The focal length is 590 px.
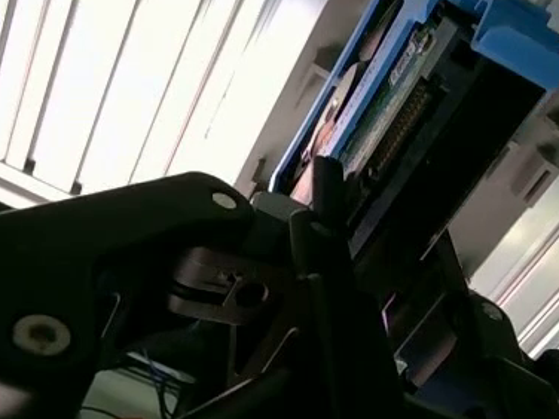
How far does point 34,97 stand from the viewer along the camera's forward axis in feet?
1.537

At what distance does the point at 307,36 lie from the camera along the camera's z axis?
42.1cm

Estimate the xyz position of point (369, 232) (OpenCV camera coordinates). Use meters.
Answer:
(0.021, 0.005, 0.133)

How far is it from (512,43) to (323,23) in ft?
1.045

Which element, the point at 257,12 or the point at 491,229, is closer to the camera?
the point at 257,12

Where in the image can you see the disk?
[406, 104]

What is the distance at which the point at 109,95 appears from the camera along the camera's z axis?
460mm

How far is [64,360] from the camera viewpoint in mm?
69

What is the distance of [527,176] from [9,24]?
38.7 cm

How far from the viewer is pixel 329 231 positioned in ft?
0.385

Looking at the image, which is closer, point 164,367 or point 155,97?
point 155,97

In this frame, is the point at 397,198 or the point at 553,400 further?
the point at 397,198

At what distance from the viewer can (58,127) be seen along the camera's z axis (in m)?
0.477

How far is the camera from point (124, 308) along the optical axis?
0.100 metres

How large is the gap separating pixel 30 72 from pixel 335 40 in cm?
22.7

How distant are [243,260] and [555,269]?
43.5cm

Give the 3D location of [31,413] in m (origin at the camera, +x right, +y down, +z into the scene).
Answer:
(-0.028, 0.023, 0.067)

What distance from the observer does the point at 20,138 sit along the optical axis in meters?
0.485
